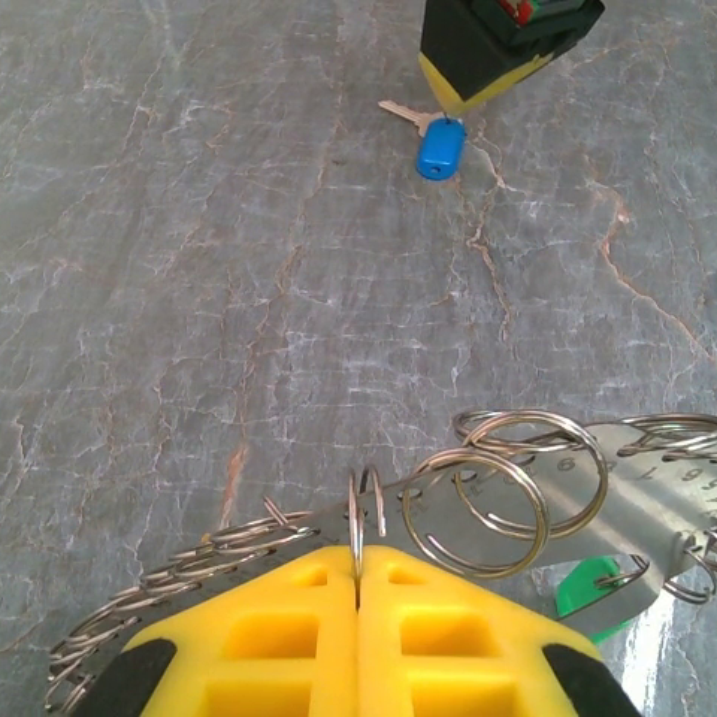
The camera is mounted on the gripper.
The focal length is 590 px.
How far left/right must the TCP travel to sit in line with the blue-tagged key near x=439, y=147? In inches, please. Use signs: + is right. 1.7
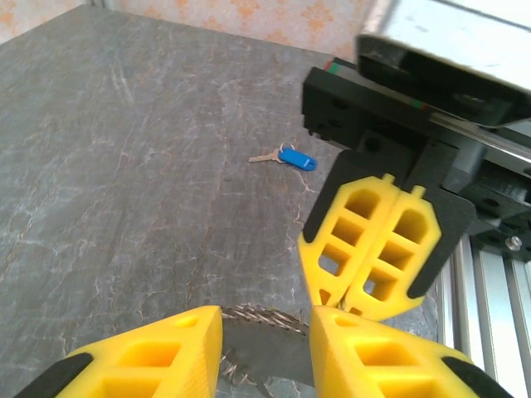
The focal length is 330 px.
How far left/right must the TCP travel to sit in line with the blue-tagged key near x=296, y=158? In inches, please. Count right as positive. 1.4
